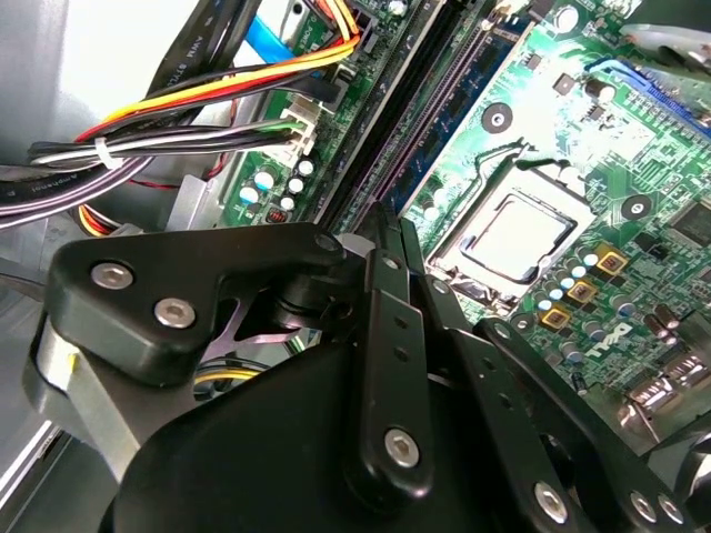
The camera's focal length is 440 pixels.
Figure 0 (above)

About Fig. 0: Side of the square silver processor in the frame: right.
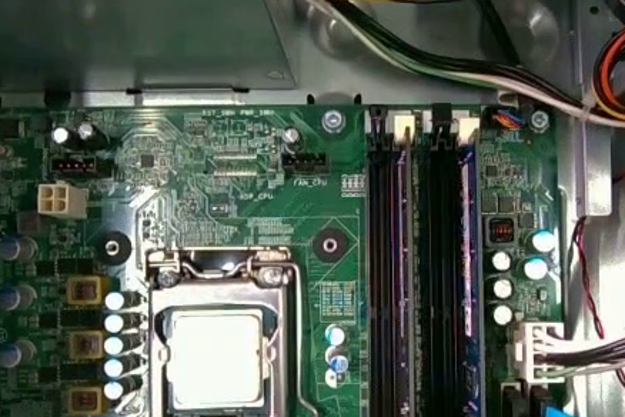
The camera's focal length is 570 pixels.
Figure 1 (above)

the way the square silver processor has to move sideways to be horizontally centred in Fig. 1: right.
